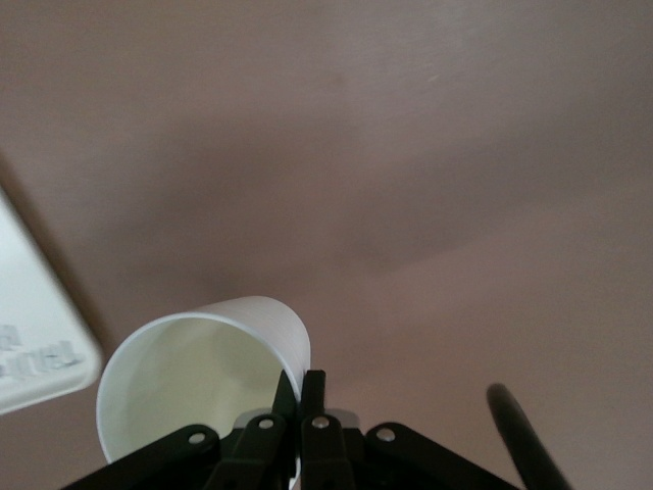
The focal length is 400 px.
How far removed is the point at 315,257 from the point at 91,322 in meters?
0.197

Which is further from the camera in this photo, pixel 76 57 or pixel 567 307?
pixel 567 307

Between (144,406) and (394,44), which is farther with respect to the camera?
(394,44)

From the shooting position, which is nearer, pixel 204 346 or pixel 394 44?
pixel 204 346

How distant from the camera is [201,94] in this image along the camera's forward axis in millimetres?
274

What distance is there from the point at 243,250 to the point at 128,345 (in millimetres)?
174

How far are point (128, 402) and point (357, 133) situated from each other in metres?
0.222

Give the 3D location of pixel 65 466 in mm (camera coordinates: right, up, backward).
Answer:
(-254, -212, -378)

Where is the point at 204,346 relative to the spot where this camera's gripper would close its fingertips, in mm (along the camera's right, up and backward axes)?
(-53, 8, -38)

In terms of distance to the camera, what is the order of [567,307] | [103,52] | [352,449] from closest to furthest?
1. [352,449]
2. [103,52]
3. [567,307]

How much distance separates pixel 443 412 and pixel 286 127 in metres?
0.301

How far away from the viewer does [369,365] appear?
358mm

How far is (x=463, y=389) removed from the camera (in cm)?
37.2

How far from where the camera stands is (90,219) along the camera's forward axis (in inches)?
11.79

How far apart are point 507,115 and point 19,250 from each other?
38.4cm

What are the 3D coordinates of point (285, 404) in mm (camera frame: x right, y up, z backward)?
(-15, -53, -131)

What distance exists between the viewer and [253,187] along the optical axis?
0.298 m

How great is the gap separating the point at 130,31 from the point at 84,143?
84mm

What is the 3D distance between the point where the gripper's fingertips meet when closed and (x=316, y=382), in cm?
2.0

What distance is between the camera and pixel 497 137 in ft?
0.968

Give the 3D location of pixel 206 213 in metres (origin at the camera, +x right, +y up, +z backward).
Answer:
(-0.094, 0.025, -0.303)

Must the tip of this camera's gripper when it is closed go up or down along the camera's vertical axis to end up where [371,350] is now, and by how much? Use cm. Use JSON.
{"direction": "down", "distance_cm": 3.3}

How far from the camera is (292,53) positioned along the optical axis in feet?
0.881

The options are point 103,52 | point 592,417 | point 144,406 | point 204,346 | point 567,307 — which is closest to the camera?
point 144,406

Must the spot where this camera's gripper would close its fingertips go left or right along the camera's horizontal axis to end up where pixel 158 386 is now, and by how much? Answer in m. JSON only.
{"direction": "left", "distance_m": 0.062}

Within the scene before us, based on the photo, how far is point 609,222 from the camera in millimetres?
323

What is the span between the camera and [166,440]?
0.108 m
